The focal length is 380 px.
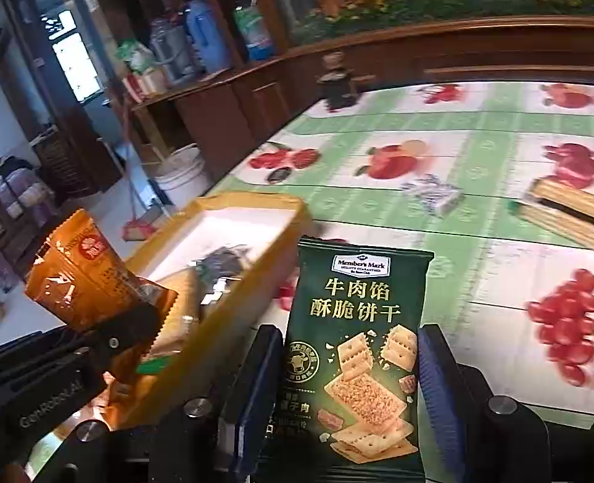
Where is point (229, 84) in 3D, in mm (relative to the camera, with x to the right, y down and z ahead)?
(-286, -629, 1436)

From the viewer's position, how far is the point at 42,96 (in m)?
2.91

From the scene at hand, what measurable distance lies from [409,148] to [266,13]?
3.926 ft

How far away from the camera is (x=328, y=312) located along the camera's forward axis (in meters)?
0.12

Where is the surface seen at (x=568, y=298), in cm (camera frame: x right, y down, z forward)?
(18.2, 4.0, 20.7)

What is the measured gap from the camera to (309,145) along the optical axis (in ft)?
1.77

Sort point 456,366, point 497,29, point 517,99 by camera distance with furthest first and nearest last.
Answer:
1. point 497,29
2. point 517,99
3. point 456,366

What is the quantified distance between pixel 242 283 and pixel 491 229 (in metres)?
0.21

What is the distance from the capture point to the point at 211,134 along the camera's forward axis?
5.569 feet

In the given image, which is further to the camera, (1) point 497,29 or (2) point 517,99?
(1) point 497,29

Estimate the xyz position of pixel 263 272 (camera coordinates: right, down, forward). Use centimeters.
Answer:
(-2.7, 2.5, 30.6)

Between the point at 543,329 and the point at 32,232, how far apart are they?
349.2cm

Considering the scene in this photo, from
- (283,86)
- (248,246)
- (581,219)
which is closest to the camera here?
(581,219)

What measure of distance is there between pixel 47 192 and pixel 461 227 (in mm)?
3473

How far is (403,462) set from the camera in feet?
0.30

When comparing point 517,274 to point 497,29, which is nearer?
point 517,274

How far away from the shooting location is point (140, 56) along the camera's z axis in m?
1.73

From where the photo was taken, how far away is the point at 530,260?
0.24 meters

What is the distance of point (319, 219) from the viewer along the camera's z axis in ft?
1.27

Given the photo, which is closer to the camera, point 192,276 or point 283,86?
point 192,276

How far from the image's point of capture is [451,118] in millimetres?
458

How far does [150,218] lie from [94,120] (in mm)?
2512

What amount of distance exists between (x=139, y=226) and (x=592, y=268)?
2.39m
